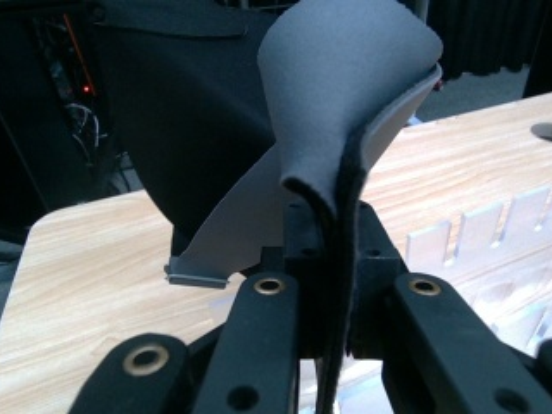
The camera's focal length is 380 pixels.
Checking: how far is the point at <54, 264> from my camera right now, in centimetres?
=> 31.1
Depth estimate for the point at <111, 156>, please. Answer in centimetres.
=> 150.0
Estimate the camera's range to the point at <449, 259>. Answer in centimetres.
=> 23.9
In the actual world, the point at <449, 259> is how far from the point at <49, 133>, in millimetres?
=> 1240
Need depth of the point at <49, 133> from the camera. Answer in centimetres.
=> 115.1
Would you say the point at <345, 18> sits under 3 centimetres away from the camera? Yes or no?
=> No
